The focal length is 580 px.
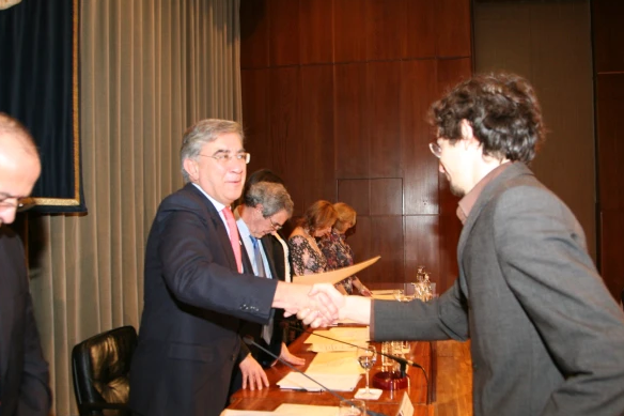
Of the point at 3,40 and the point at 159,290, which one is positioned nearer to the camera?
the point at 159,290

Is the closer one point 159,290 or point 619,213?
point 159,290

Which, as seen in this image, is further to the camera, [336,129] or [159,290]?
[336,129]

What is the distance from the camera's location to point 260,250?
362 cm

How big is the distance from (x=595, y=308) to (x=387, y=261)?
6.09 m

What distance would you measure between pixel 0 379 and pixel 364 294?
3.41 meters

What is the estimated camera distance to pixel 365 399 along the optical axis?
2.10m

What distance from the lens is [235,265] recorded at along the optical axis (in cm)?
230

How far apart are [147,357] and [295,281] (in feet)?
1.86

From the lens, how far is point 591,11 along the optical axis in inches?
357

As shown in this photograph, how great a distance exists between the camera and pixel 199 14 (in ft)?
21.2

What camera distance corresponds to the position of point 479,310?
124cm

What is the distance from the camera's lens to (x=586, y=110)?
915 cm

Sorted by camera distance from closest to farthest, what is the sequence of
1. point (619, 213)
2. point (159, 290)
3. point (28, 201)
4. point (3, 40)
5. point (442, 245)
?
point (28, 201)
point (159, 290)
point (3, 40)
point (442, 245)
point (619, 213)

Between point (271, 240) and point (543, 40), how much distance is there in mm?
7241

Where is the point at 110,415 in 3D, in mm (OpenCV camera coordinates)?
(-904, 935, 2680)

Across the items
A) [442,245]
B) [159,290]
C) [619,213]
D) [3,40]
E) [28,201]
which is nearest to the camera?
[28,201]

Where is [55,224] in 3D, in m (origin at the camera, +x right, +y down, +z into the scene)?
(-1.78, 0.11, 4.18)

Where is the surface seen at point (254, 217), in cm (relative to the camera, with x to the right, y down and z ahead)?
(-35, 6, 362)

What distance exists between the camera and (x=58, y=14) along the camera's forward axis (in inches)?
161

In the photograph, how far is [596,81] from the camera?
8.89 meters

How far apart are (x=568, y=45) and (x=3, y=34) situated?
8.33m

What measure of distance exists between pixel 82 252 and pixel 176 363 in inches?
110
